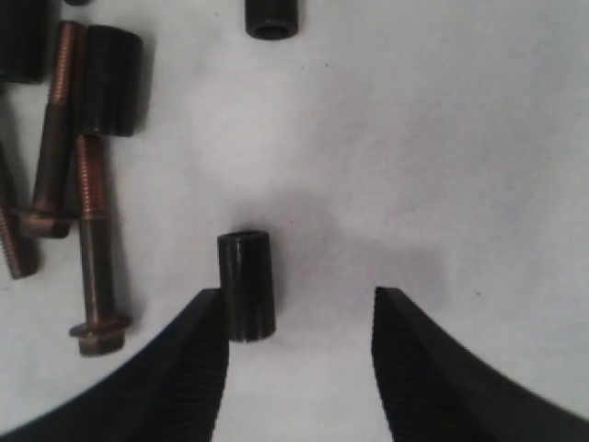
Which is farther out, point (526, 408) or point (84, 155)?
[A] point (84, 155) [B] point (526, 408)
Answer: A
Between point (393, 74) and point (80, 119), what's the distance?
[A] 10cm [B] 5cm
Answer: A
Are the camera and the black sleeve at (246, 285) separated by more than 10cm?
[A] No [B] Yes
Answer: B
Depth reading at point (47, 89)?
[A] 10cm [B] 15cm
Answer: B
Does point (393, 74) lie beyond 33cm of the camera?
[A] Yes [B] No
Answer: B
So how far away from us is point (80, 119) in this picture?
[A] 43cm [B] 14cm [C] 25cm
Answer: B
